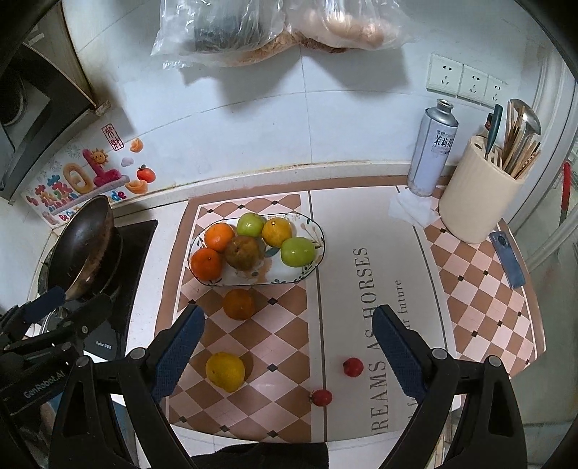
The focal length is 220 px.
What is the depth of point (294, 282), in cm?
37.4
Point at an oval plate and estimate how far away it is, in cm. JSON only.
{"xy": [270, 271], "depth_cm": 41.6}
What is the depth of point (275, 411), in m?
0.284
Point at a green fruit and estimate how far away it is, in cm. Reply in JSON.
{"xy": [298, 251], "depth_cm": 37.4}
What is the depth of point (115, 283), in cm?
43.1
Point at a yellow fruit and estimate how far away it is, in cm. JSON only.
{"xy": [225, 368], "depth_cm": 28.1}
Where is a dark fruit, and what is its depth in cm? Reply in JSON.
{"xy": [352, 365], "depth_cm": 29.3}
